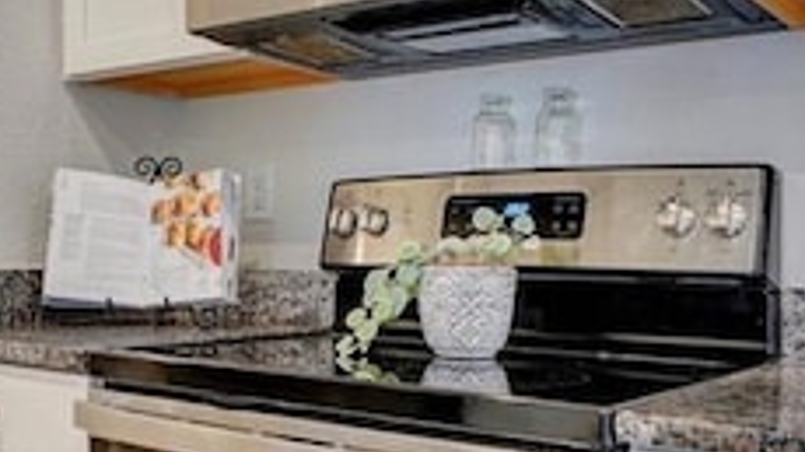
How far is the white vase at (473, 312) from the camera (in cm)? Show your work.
Edges: (416, 308), (515, 308)
Real size ≈ 13.6 cm
Size in the image = 515 - 416 = 99 px
Focal length ≈ 1030 px
Distance = focal length * real size / size in the image = 1030 * 13.6 / 99 = 141.5 cm
